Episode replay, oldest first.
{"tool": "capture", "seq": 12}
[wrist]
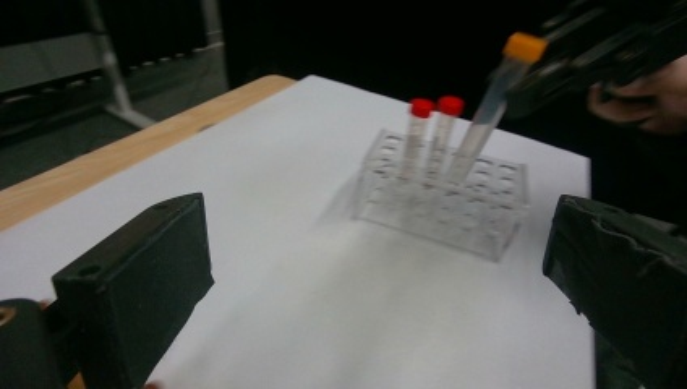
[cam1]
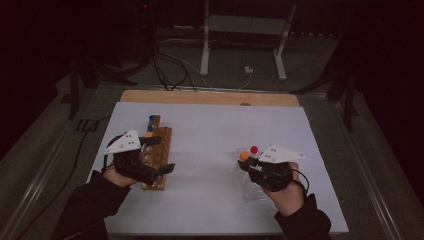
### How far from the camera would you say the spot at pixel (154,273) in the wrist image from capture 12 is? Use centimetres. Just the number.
6.9

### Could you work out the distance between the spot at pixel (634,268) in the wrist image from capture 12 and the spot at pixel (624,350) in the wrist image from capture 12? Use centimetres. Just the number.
1.8

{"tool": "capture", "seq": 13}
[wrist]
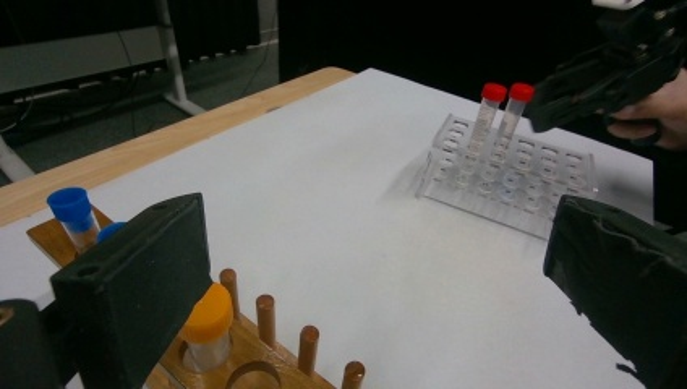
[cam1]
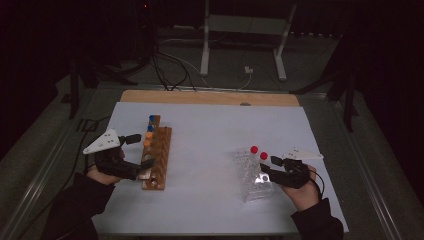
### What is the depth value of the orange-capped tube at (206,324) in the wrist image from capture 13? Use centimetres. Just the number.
13.4

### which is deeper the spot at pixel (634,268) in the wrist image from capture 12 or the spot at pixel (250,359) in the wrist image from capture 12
spot at pixel (250,359) in the wrist image from capture 12

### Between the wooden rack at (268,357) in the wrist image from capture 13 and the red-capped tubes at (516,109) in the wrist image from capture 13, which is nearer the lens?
wooden rack

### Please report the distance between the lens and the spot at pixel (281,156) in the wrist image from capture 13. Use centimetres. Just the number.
44.1

